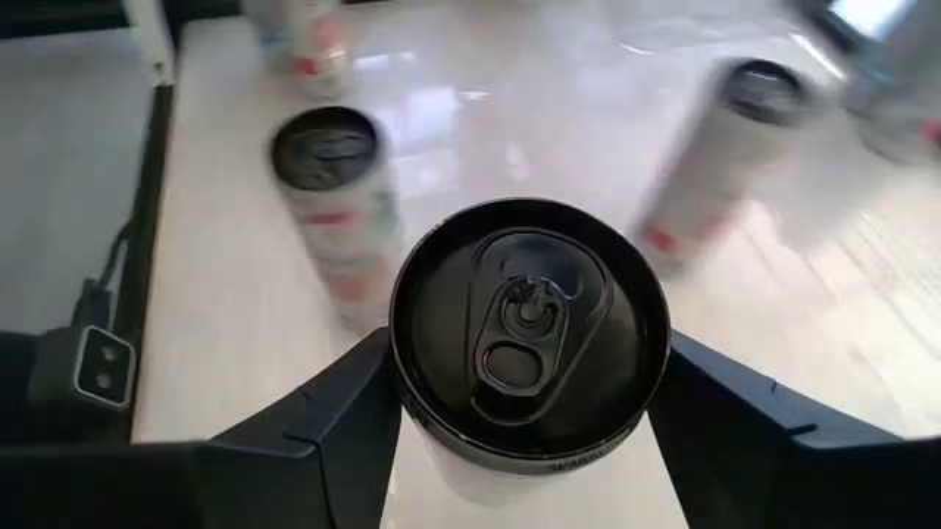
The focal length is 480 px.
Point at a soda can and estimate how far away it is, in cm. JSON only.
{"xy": [328, 146], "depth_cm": 22.7}
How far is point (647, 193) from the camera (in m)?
0.424
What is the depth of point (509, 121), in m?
0.468
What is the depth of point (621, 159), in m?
0.445
